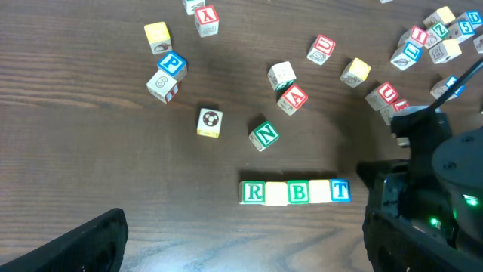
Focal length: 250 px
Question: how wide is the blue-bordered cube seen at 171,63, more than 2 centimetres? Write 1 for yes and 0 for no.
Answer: 1

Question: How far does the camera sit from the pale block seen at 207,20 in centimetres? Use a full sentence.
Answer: In this image, the depth of the pale block seen at 207,20 is roughly 36.6 centimetres.

